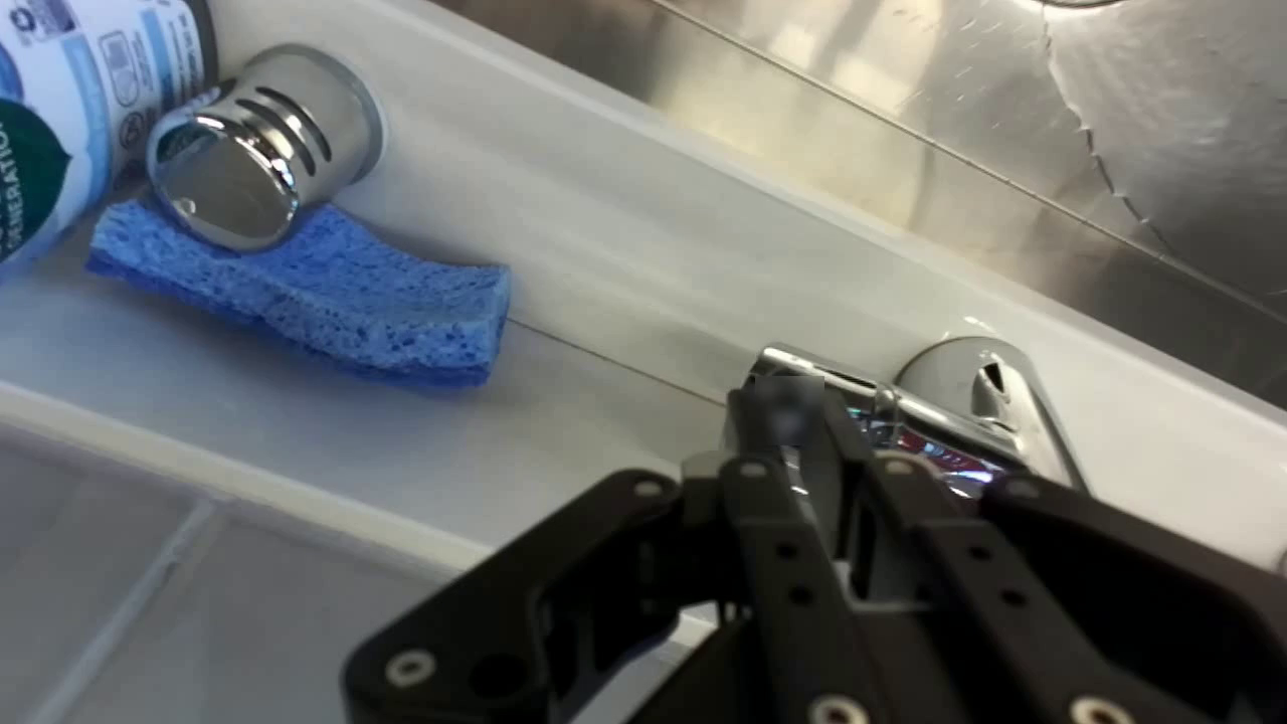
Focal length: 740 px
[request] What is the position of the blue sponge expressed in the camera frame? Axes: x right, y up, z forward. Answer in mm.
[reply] -95, 19, 220
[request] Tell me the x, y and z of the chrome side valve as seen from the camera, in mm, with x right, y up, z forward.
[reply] 89, -19, 224
